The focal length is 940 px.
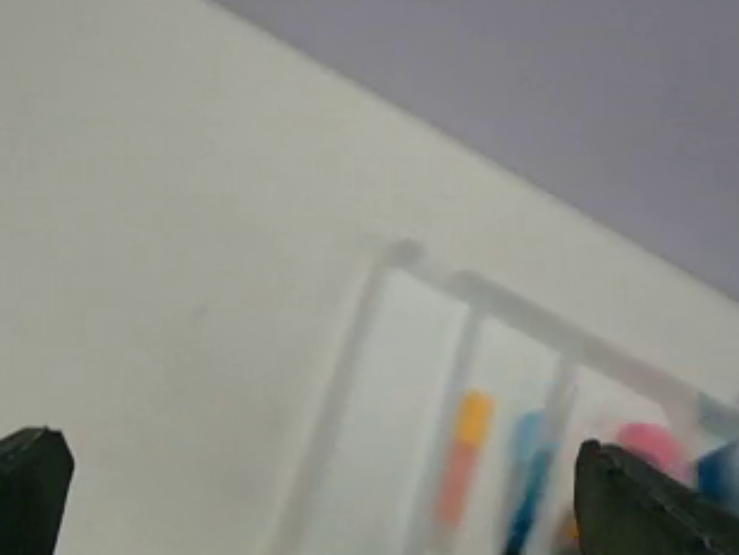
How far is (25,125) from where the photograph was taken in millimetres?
619

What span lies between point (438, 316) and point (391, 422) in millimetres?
98

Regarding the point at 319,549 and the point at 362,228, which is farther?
the point at 362,228

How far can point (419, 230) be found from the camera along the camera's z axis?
719 millimetres

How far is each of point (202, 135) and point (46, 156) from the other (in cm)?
11.2

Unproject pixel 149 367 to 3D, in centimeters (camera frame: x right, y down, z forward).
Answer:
(-13.4, 5.5, 56.7)

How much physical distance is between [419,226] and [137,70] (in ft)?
0.77

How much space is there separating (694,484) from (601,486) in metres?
0.58

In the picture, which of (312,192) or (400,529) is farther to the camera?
(312,192)

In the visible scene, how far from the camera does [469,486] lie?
610mm

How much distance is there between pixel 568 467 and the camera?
25.66 inches

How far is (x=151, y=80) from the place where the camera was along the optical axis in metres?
0.68

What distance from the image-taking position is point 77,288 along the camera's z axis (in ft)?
1.88

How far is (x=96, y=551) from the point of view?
49.7cm

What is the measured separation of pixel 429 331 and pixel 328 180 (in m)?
0.14

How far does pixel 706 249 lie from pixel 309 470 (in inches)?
16.60

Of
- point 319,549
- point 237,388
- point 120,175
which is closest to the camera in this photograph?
point 319,549

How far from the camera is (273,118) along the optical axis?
2.342 feet

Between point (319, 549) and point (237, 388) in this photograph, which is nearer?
point (319, 549)

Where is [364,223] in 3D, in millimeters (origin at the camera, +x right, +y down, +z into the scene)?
(-4, -39, 698)

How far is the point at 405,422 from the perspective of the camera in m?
0.62

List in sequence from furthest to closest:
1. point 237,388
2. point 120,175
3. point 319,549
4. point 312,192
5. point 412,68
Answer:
point 412,68 → point 312,192 → point 120,175 → point 237,388 → point 319,549

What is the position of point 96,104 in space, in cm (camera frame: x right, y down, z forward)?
(-18.8, -11.8, 65.3)
